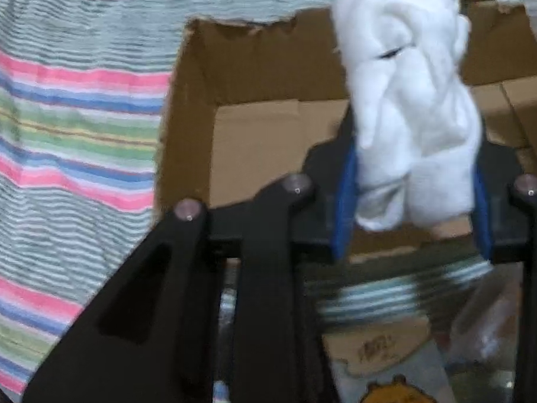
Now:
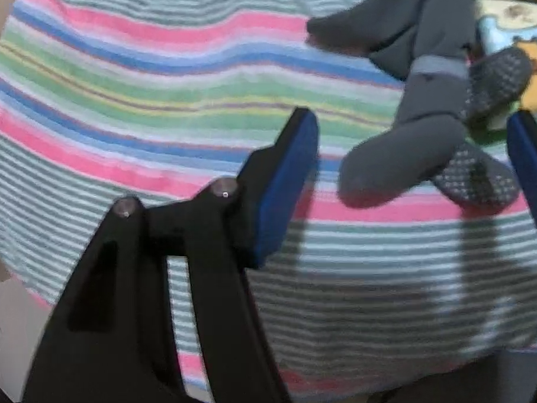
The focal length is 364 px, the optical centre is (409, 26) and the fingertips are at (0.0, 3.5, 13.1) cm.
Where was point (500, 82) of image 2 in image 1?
out of view
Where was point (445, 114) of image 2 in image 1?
out of view
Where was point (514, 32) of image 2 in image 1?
[370, 377]
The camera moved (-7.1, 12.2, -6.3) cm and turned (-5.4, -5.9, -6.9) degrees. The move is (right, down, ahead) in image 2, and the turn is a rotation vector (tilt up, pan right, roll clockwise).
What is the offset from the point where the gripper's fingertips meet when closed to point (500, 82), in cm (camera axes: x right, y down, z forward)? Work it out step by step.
In image 1: out of view, so can't triangulate
Depth by eye ≈ 13.8 cm
Right of the camera ≈ 3.6 cm
Down from the camera ≈ 2.2 cm
From the fingertips = (right, down, depth) − fingertips = (3.6, 2.2, 13.8) − (0.0, 3.5, 13.1) = (3.6, -1.3, 0.7) cm
Between the fingers? maybe
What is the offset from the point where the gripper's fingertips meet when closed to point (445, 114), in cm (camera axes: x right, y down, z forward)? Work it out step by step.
In image 1: out of view, so can't triangulate
Depth by eye ≈ 13.4 cm
Right of the camera = (x − centre x) × depth ÷ focal length = (445 − 409) × 13.4 ÷ 364 = 1.3 cm
Down from the camera = (y − centre y) × depth ÷ focal length = (114 − 26) × 13.4 ÷ 364 = 3.2 cm
From the fingertips = (right, down, depth) − fingertips = (1.3, 3.2, 13.4) − (0.0, 3.5, 13.1) = (1.3, -0.3, 0.3) cm
Between the fingers? yes
